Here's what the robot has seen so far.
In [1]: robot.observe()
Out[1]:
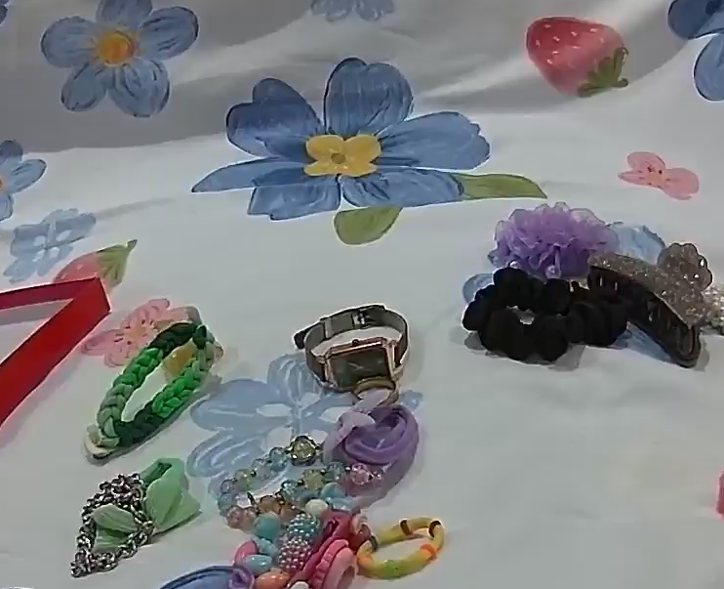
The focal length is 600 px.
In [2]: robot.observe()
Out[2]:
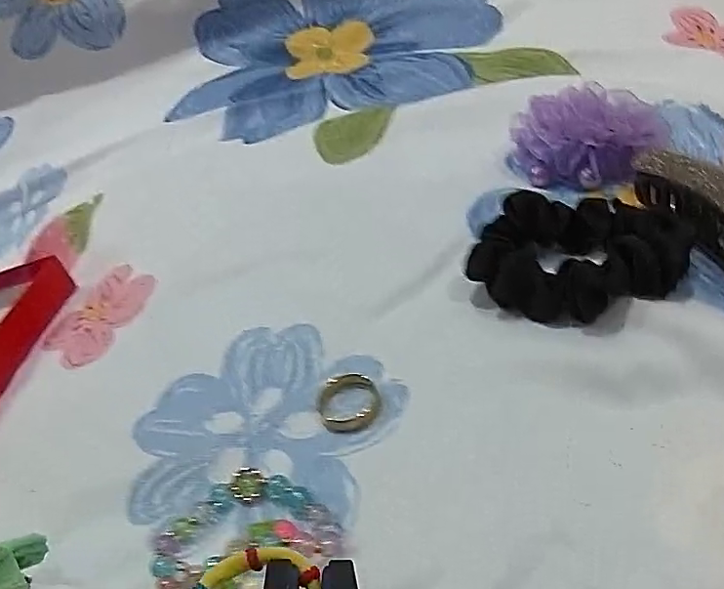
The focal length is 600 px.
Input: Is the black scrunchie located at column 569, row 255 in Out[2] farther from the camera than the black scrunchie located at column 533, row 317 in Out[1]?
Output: No
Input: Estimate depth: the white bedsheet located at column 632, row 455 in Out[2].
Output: 16.5 centimeters
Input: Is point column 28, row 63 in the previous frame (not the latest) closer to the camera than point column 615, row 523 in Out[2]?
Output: No
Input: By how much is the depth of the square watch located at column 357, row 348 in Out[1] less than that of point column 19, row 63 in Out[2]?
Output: 23.9 centimeters
